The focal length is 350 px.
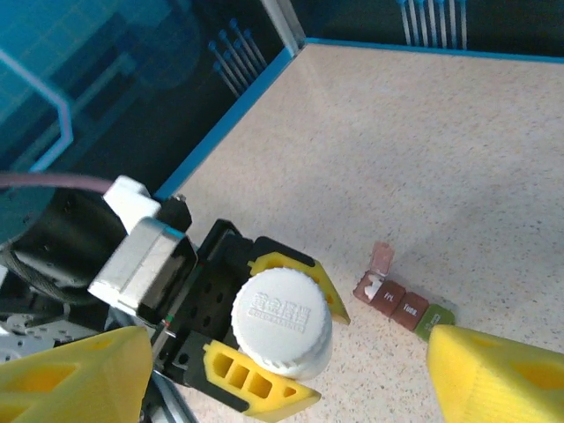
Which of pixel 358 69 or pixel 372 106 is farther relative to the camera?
pixel 358 69

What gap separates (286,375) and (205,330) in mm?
70

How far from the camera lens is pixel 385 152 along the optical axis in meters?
0.550

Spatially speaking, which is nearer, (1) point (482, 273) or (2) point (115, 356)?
(2) point (115, 356)

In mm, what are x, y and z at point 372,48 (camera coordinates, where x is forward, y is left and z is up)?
(711, -185, 345)

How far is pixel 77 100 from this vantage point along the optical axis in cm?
63.3

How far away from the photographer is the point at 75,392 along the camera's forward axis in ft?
0.202

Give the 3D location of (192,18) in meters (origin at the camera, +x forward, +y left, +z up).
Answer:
(0.712, 0.189, 0.410)

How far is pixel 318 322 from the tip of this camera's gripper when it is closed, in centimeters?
5.0

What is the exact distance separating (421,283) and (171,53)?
649mm

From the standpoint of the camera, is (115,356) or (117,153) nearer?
(115,356)

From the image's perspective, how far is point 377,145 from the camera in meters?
0.566

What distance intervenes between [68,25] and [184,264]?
2.041 feet

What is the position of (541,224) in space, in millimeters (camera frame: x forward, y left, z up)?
(394, -298, -11)

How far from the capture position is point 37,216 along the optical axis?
0.611 ft

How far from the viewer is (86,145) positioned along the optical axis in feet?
2.207

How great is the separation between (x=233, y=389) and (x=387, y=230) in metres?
0.355

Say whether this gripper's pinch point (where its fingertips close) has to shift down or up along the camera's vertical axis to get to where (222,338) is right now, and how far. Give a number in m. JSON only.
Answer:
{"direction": "down", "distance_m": 0.044}

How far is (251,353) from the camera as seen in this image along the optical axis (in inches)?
5.43

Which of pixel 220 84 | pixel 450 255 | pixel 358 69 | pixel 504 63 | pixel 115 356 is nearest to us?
pixel 115 356

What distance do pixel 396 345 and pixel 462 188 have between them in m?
0.226

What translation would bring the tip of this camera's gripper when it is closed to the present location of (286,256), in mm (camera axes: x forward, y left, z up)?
(116, -1, 10)

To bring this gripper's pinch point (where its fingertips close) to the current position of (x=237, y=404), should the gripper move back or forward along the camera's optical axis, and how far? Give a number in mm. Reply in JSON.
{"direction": "forward", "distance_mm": 77}

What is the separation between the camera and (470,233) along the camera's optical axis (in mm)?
425

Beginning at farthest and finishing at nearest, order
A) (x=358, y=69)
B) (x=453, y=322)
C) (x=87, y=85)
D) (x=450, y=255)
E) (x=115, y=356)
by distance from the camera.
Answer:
(x=358, y=69)
(x=87, y=85)
(x=450, y=255)
(x=453, y=322)
(x=115, y=356)

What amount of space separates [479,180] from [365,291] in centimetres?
21.5

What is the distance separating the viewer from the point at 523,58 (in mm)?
530
